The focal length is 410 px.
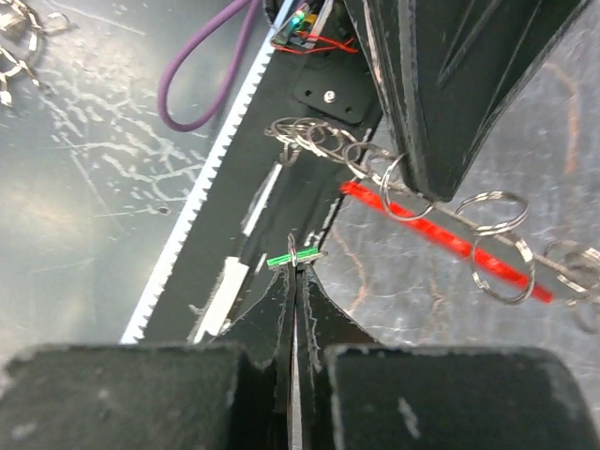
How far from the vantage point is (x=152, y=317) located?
375mm

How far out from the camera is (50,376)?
0.106 ft

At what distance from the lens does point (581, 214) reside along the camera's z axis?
1.119 ft

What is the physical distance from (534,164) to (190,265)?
0.32m

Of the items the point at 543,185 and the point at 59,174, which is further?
the point at 59,174

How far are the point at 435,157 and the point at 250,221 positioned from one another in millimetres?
263

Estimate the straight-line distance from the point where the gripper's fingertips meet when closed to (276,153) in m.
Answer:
0.24

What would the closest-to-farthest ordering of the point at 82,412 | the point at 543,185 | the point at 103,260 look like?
the point at 82,412, the point at 543,185, the point at 103,260

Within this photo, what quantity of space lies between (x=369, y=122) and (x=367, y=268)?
131 mm

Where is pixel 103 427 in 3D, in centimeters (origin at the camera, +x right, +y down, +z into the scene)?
(-1.5, 1.5, 3.0)

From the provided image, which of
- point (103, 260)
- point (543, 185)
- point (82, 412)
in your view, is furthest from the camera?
point (103, 260)

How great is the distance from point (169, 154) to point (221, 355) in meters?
0.38

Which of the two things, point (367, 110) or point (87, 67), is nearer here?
point (367, 110)

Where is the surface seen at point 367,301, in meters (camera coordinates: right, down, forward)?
(0.060, 0.067, 0.356)

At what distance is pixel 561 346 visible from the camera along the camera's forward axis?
0.34 meters

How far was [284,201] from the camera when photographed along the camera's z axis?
36.9 cm

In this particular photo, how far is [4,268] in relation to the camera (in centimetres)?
39.4

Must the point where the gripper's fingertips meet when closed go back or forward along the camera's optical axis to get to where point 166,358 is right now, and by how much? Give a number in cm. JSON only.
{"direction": "back", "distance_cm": 11.6}

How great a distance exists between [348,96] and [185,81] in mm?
157

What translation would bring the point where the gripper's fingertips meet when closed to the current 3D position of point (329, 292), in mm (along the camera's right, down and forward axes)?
(28, 43, 210)

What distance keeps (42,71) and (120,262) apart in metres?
0.21

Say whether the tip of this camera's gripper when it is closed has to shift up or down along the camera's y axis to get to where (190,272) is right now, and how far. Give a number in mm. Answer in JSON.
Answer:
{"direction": "down", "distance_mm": 26}

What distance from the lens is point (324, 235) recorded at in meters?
0.37

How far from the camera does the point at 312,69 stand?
369 mm

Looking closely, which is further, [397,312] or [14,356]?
[14,356]

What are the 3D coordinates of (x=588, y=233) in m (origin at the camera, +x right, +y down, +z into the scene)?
(0.244, 0.007, 0.339)

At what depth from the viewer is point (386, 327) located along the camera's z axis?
13.87 inches
